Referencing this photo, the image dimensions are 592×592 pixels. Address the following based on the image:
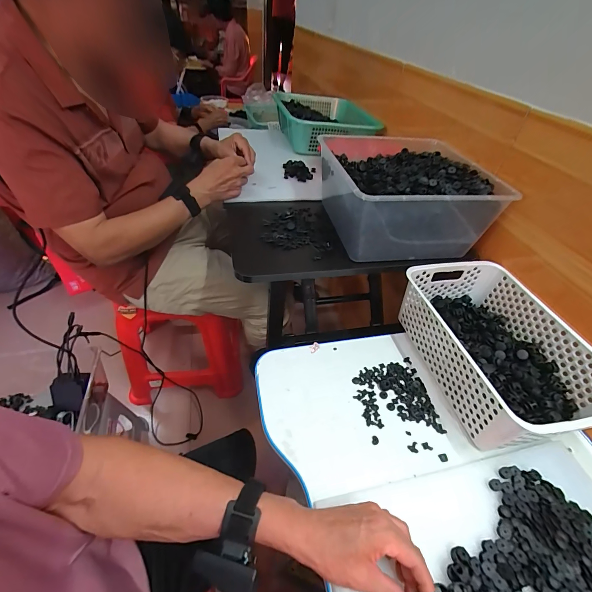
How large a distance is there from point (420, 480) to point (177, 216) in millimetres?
642

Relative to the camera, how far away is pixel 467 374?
17.51 inches

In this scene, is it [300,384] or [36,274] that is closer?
[300,384]

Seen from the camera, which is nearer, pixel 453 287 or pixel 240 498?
pixel 240 498

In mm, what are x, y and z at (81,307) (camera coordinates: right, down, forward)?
(-1068, 60, 1543)

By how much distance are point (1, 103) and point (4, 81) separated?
61 millimetres

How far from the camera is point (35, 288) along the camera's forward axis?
5.225 feet

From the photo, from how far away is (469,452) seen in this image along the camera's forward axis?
44.1 cm

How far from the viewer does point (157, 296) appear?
31.43 inches

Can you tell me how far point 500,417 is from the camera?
394 mm

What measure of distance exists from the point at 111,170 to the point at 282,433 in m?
0.63

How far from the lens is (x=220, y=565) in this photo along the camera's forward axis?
0.31 m

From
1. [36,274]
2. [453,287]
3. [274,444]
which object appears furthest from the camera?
[36,274]

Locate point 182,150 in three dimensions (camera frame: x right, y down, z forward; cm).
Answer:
(-33.5, -42.9, 91.2)

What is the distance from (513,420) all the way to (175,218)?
26.56 inches

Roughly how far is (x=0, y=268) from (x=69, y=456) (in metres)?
1.58

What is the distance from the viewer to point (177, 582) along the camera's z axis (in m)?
0.48

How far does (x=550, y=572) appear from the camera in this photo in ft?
1.11

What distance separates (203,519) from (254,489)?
0.191ft

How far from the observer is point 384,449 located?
0.44 metres

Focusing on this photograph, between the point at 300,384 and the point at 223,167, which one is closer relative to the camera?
the point at 300,384

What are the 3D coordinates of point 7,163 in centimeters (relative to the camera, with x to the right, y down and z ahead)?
(-49.0, -22.5, 52.5)

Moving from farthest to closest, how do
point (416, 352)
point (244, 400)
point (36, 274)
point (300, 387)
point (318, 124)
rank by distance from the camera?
point (36, 274), point (244, 400), point (318, 124), point (416, 352), point (300, 387)
